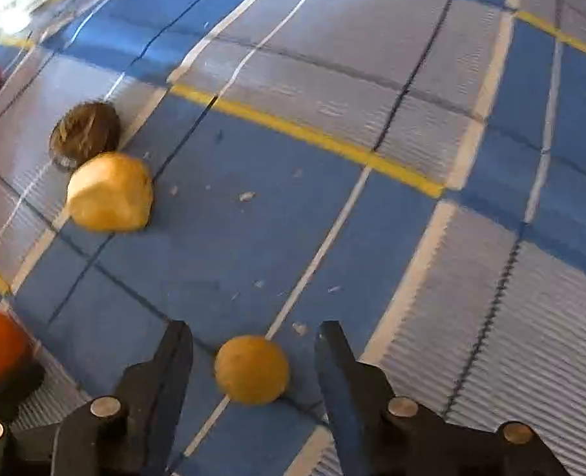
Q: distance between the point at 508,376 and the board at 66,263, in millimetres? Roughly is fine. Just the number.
Not in frame
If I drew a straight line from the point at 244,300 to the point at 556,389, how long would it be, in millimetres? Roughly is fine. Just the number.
137
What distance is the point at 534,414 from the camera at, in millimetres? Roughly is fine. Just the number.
124
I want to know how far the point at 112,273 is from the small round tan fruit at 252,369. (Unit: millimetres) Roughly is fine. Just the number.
89
